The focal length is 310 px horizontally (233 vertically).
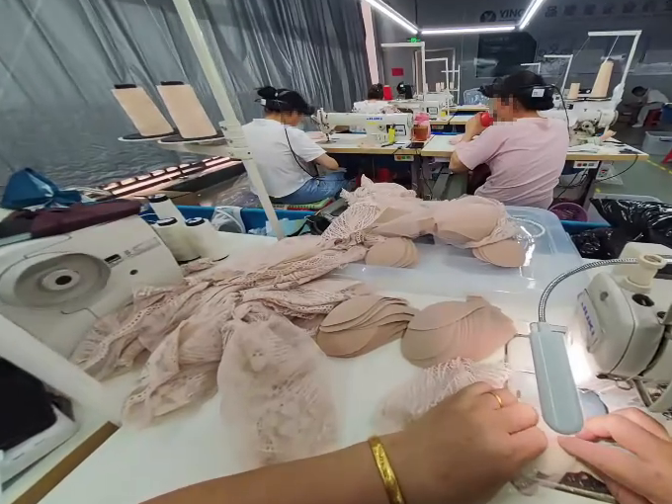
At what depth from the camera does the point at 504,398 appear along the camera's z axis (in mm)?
282

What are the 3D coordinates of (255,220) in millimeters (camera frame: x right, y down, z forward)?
(-224, -131, 996)

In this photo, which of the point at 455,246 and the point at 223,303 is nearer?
the point at 223,303

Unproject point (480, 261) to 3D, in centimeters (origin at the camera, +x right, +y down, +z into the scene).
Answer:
(26.5, 2.8, 53.0)

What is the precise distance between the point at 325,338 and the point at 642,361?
1.129 ft

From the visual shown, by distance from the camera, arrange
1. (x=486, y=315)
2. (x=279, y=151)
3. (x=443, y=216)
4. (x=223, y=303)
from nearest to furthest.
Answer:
(x=486, y=315) < (x=223, y=303) < (x=443, y=216) < (x=279, y=151)

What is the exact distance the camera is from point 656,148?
8.854 feet

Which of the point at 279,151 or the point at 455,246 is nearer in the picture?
the point at 455,246

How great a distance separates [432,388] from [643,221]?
0.502 meters

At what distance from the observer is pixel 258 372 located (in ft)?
1.350

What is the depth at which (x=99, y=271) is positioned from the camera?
0.483 m

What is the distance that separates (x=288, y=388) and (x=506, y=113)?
119.6cm

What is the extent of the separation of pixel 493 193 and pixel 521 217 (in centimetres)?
51.8

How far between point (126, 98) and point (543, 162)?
111.4 cm

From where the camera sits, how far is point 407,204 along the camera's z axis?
0.565 m

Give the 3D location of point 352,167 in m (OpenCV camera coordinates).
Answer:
(0.094, -0.671, 1.805)

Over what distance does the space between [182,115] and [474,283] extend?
0.602 metres

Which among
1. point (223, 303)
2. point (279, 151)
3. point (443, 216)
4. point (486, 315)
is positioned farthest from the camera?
point (279, 151)

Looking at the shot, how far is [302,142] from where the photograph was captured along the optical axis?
4.432 ft

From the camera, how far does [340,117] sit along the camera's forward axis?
1658mm

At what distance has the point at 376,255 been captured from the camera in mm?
562

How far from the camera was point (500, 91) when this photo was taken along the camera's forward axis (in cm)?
88.3
